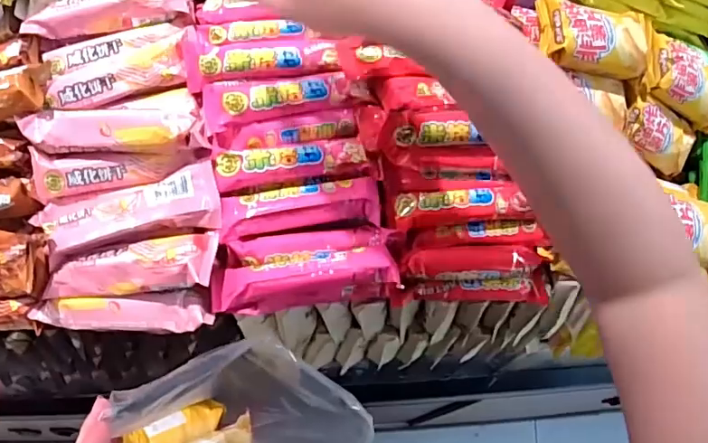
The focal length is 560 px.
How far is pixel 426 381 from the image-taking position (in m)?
0.710

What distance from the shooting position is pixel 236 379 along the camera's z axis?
2.474ft

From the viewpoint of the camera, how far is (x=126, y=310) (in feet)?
1.212

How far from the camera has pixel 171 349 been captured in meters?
0.450

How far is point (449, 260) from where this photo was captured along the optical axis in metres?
0.395

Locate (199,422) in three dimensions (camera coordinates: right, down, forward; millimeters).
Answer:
(-143, 189, 484)

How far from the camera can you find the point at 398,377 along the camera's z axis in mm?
687

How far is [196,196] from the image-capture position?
14.61 inches

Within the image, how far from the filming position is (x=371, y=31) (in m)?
0.239

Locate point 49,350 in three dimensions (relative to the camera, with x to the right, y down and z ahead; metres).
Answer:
(-0.252, 0.103, 0.403)

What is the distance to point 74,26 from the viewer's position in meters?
0.380

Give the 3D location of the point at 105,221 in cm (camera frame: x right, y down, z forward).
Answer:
(-16.8, -0.4, 35.5)
